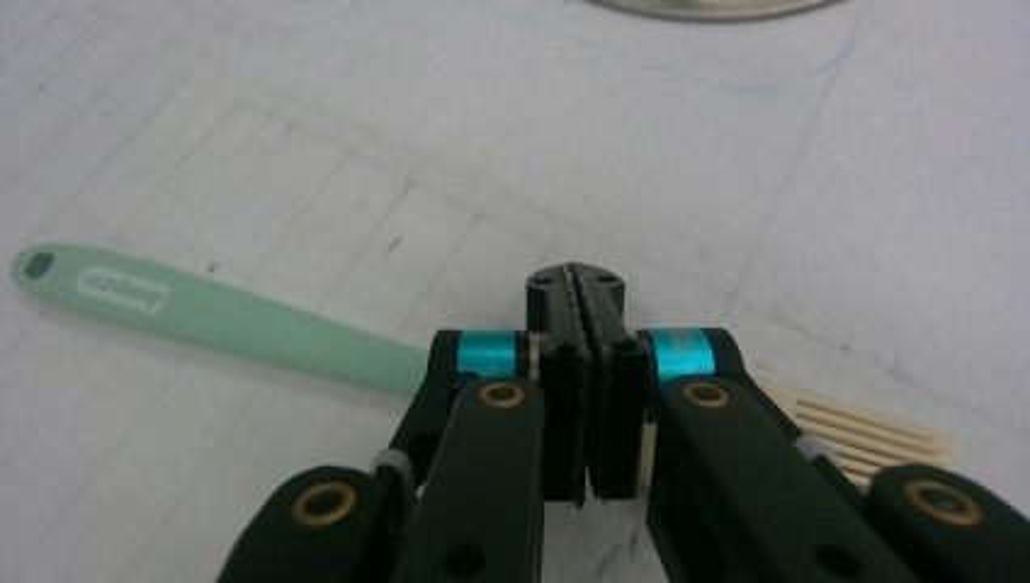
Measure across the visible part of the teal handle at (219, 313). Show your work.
Physical size ≈ 1.4 cm
Edges: (211, 346), (227, 287)
Apparent size = √((227 - 211)² + (346 - 287)²) = 61 px
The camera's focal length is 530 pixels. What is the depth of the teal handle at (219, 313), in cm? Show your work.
Distance = focal length × physical size / apparent size = 530 × 1.4 / 61 = 12.2 cm
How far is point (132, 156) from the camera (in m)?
0.139
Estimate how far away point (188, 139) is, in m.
0.140
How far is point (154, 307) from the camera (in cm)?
12.2
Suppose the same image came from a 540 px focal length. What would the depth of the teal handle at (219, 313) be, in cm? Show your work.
Distance = focal length × physical size / apparent size = 540 × 1.4 / 61 = 12.4 cm
